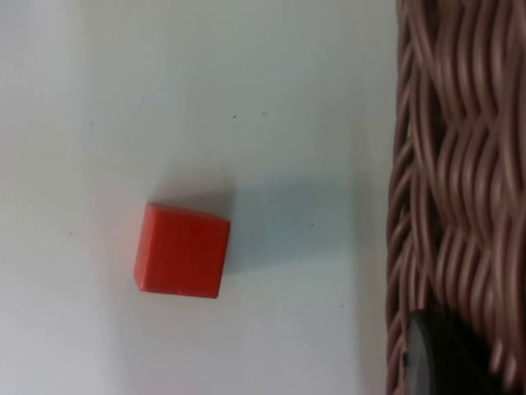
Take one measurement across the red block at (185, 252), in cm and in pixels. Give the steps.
Real span ≈ 3.4 cm
Edge pixels: (138, 245), (224, 259)
Span in the image = sqrt((224 - 138)^2 + (259 - 245)^2) = 87 px
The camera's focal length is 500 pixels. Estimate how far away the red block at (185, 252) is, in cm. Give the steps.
Depth = focal length * real span / span in the image = 500 * 3.4 / 87 = 19.5 cm
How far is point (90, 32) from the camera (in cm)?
18.9
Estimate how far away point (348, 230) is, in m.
0.234
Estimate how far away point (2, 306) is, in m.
0.186
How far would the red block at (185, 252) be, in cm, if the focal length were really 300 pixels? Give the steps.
Depth = focal length * real span / span in the image = 300 * 3.4 / 87 = 11.7 cm
